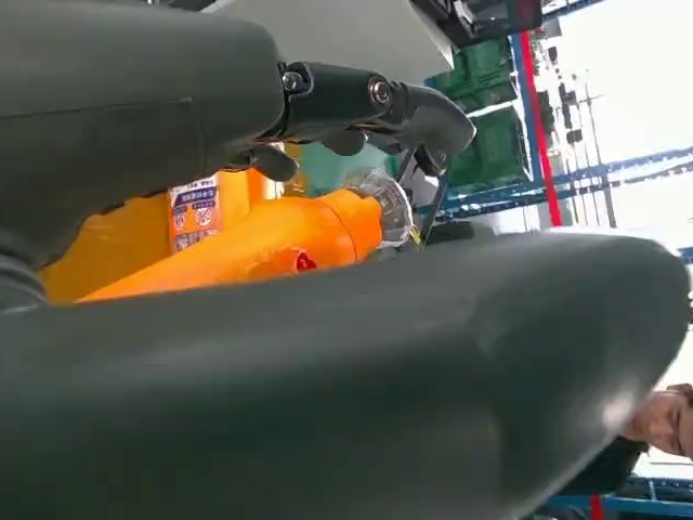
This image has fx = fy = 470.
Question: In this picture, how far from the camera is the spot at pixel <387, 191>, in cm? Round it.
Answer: around 31 cm

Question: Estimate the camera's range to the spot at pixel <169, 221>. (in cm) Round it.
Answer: around 35 cm

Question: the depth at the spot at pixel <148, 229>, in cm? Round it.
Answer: around 35 cm

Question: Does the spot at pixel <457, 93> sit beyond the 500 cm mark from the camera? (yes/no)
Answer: no

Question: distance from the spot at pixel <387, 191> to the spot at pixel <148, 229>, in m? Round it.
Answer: around 0.18 m

